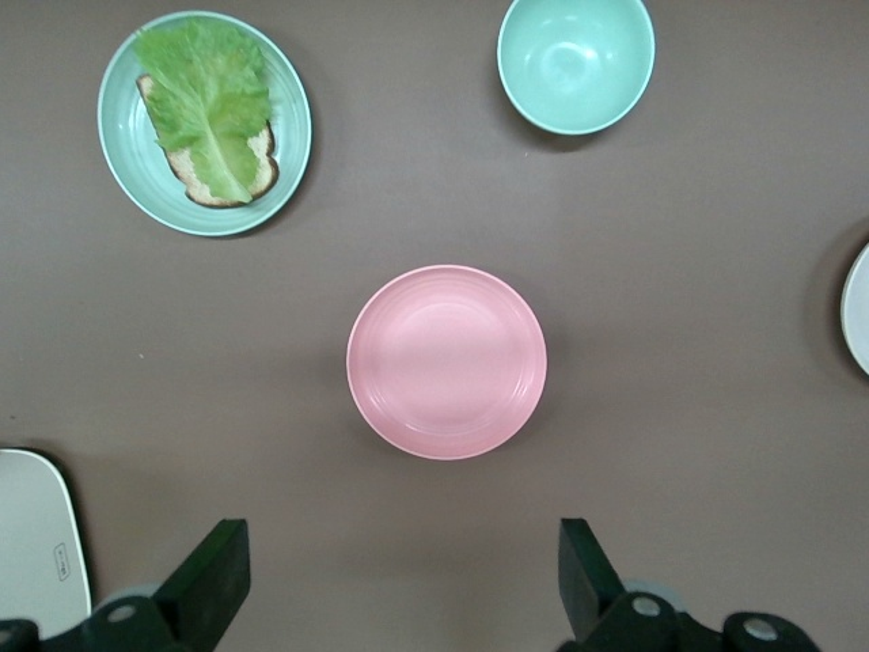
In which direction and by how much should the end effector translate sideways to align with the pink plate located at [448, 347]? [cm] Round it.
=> right: 2 cm
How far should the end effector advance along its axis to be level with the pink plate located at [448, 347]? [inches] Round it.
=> 15 in
